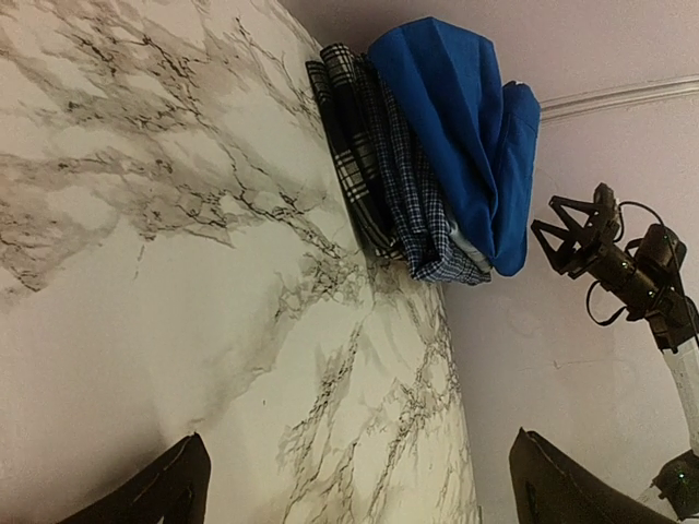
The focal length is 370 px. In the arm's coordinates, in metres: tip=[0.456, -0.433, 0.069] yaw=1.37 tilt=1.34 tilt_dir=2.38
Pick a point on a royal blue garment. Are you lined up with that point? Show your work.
Royal blue garment: at (474, 124)
Spot straight below the gripper: (210, 454)
Error right in the picture ≈ 0.088 m
Error up in the picture ≈ 0.223 m
Picture right, in the arm's axes = (cos(yaw), sin(yaw)) = (cos(1.37), sin(1.37)) = (0.199, 0.980)
Picture up, in the arm's axes = (-sin(yaw), cos(yaw)) = (-0.980, 0.199)
Move = error right × picture right + error up × picture up = 0.088 × (0.199, 0.980) + 0.223 × (-0.980, 0.199) = (-0.201, 0.131) m
New position = tip + move = (0.456, -0.433) + (-0.201, 0.131) = (0.255, -0.302) m
Length of the move = √((-0.201)² + 0.131²) = 0.240 m
Lined up (within 0.02 m)? 0.240 ≥ 0.02, so no
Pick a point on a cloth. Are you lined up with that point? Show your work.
Cloth: at (353, 152)
Spot straight below the gripper: (210, 454)
Error right in the picture ≈ 0.083 m
Error up in the picture ≈ 0.229 m
Picture right, in the arm's axes = (cos(yaw), sin(yaw)) = (cos(1.37), sin(1.37)) = (0.199, 0.980)
Picture up, in the arm's axes = (-sin(yaw), cos(yaw)) = (-0.980, 0.199)
Move = error right × picture right + error up × picture up = 0.083 × (0.199, 0.980) + 0.229 × (-0.980, 0.199) = (-0.208, 0.127) m
New position = tip + move = (0.456, -0.433) + (-0.208, 0.127) = (0.248, -0.306) m
Length of the move = √((-0.208)² + 0.127²) = 0.244 m
Lined up (within 0.02 m)? 0.244 ≥ 0.02, so no
